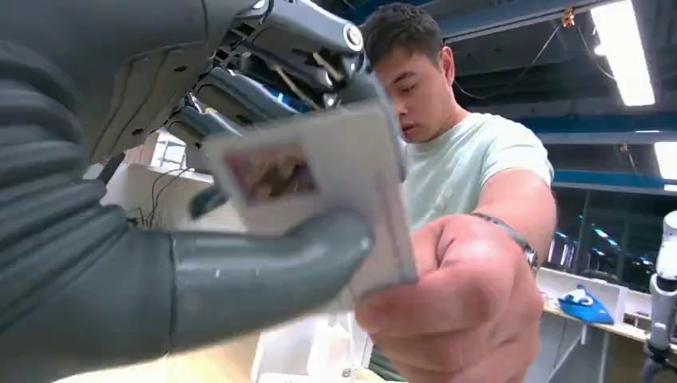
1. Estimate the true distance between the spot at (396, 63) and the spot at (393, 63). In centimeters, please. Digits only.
0.4
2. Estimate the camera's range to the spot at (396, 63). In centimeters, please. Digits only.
62.2
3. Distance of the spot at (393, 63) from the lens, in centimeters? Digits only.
62.2
